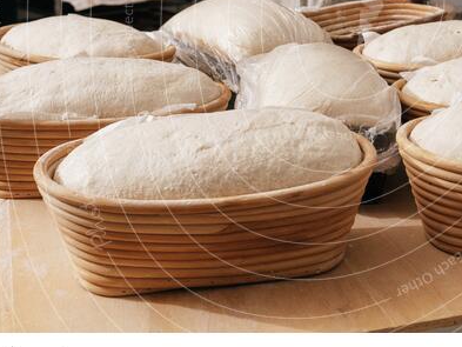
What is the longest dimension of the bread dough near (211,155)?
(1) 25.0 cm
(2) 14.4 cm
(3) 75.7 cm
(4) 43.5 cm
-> 1
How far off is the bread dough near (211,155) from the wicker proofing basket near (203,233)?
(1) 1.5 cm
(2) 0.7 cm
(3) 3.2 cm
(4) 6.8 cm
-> 4
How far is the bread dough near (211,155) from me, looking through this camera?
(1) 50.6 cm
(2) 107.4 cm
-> 2
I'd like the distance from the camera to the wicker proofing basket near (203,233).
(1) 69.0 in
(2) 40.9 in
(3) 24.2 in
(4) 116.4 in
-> 2
